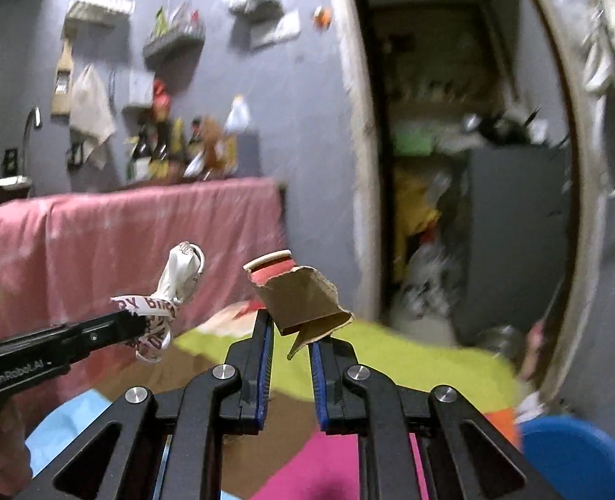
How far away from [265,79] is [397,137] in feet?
3.892

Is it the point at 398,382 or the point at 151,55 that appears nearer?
the point at 398,382

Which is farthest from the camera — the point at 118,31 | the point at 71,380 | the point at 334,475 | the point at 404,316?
the point at 404,316

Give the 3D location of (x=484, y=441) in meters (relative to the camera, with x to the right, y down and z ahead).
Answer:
(0.045, 0.047, 0.049)

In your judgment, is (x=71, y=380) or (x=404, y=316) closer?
(x=71, y=380)

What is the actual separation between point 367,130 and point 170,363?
69.5 cm

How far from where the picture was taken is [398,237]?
1.596m

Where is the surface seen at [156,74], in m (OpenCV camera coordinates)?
(-0.585, -0.699, 0.856)

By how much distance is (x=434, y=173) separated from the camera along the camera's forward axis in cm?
163.9

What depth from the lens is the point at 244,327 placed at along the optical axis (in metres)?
0.437

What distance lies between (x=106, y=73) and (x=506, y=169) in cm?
147.6

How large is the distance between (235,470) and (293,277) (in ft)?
0.667

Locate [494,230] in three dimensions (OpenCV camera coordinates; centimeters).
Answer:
(70.5, -6.6, 90.8)

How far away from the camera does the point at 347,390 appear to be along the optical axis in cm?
7.5

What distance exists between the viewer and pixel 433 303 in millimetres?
1411

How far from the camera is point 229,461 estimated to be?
7.63 inches

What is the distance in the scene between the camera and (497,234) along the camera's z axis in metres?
0.905

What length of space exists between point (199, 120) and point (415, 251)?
1.318 meters

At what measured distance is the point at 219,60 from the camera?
2.572ft

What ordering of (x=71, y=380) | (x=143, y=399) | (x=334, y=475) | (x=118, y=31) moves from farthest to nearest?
(x=118, y=31)
(x=71, y=380)
(x=334, y=475)
(x=143, y=399)

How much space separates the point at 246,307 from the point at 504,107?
1.940 metres

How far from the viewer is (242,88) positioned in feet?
2.568
